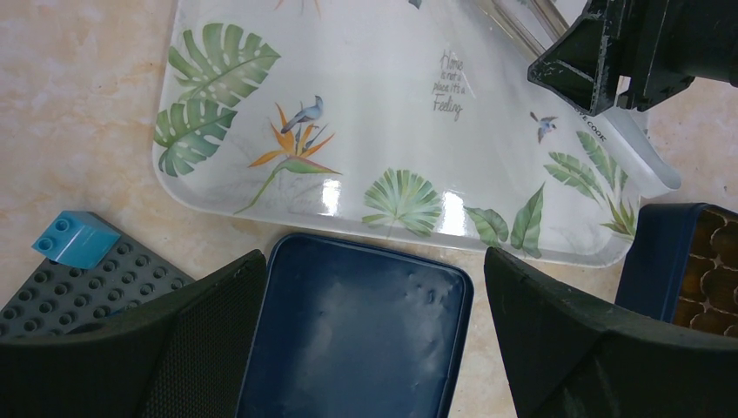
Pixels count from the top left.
The light blue block @ 77,239 lies, in relation to the leaf-printed tray @ 357,121, on the left side of it in the image.
Horizontally, the gripper falls on this side of the grey studded baseplate @ 68,296 in the photo: right
The blue lid @ 357,350 sits, compared with the light blue block @ 77,239, to the right in the photo.
The way the blue lid @ 357,350 must go, vertically in the frame, to land at the light blue block @ 77,239 is up.
Along the image's vertical axis, the blue lid @ 357,350 is displaced from the leaf-printed tray @ 357,121 in this direction: down.
